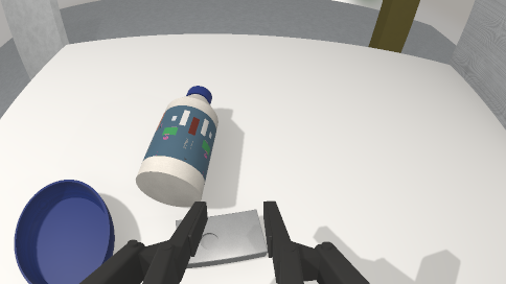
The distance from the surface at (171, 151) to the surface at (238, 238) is 0.086 m.
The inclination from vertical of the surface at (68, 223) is 90 deg.
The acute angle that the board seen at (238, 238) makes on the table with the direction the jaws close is 12 deg.
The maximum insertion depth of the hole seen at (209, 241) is 0.003 m.
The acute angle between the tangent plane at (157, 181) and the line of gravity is 0 deg.
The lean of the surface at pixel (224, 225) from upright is 90 deg.
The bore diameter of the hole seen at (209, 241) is 0.015 m.
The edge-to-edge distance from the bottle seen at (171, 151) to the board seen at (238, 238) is 0.014 m.
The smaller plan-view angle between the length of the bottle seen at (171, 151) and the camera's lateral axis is 86 deg.
